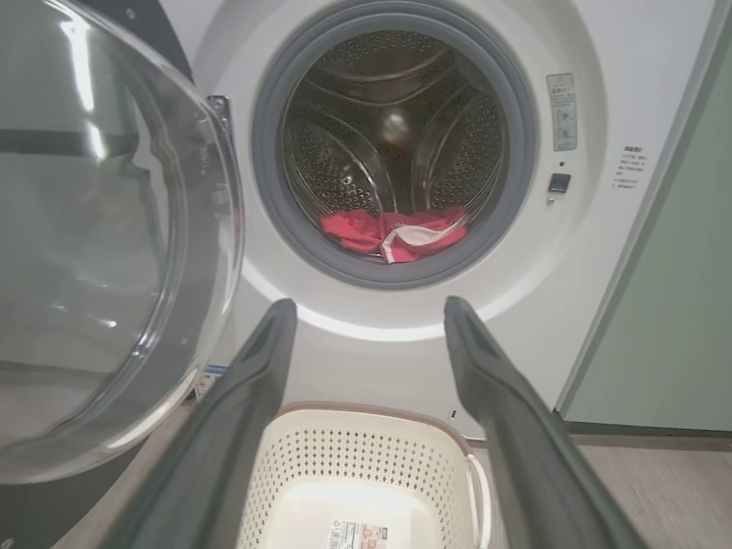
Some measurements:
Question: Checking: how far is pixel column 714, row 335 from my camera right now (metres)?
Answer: Close to 0.54 metres.

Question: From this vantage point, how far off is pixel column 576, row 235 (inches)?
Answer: It's roughly 18 inches from the lens.

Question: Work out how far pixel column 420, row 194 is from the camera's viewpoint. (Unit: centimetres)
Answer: I'd estimate 58 centimetres.

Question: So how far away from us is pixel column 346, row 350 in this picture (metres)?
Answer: Maybe 0.59 metres.

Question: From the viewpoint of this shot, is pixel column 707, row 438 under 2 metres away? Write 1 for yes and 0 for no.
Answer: 1

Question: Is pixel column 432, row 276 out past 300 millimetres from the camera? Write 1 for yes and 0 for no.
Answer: 1

